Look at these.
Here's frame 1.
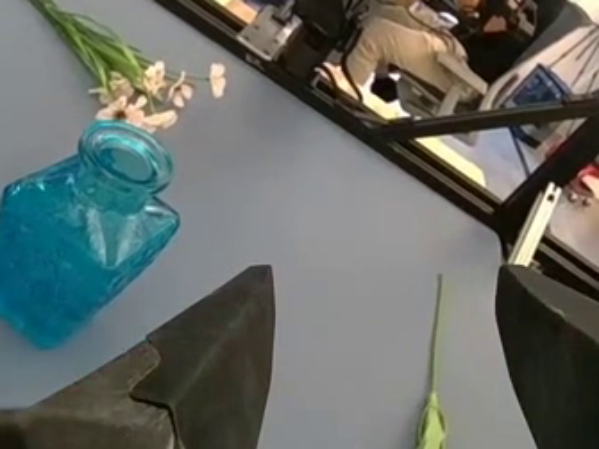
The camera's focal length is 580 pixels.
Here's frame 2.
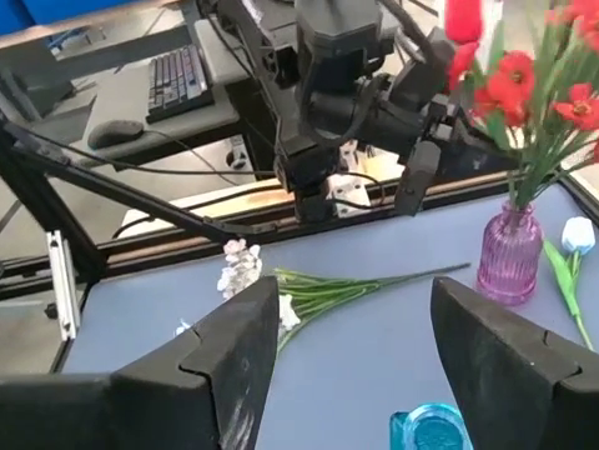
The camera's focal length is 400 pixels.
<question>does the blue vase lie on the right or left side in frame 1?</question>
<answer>left</answer>
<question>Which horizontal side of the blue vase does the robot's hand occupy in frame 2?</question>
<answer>left</answer>
